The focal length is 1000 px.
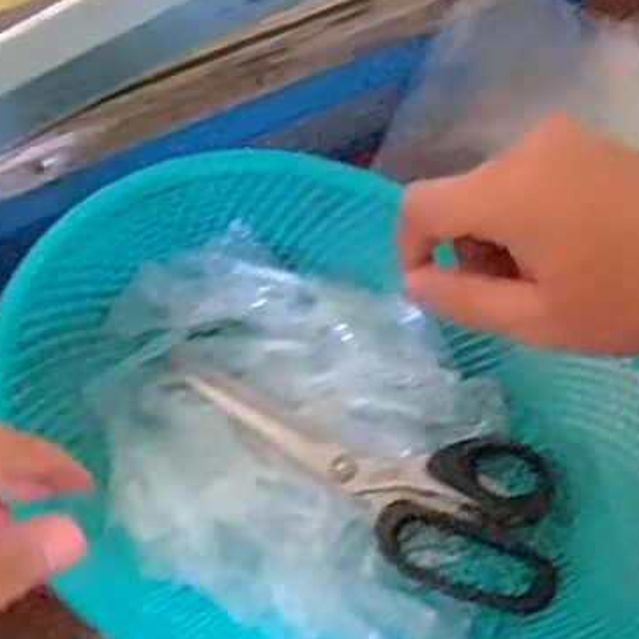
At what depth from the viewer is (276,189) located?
1.639 ft

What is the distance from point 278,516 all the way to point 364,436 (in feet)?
0.191

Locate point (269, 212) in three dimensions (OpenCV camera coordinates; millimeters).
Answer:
(-25, -54, 504)

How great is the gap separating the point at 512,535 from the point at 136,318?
21.3cm

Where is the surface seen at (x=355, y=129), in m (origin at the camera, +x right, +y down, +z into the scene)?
(0.020, -0.106, 0.555)

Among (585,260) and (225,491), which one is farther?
(225,491)

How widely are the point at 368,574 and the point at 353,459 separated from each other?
5.6cm

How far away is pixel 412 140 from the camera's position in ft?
1.854

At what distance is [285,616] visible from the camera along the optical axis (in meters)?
0.462

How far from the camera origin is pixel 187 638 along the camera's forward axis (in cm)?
42.9

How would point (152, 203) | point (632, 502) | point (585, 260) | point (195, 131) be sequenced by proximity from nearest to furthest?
1. point (585, 260)
2. point (632, 502)
3. point (152, 203)
4. point (195, 131)

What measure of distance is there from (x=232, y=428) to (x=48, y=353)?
0.318 ft

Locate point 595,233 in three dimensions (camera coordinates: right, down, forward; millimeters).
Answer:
(88, -27, 313)

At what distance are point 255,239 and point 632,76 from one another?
0.231 metres

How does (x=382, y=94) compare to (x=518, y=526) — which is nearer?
(x=518, y=526)

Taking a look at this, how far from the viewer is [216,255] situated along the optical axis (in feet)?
1.660

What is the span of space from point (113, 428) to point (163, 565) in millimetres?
75

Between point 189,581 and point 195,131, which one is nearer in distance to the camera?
point 189,581

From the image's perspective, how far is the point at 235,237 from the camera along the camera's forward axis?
50.6 centimetres

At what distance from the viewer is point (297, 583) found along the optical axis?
0.473 meters

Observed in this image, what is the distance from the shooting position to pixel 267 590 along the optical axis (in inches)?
18.49

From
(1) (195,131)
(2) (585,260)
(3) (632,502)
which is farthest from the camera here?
(1) (195,131)

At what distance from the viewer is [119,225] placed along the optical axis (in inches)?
19.04
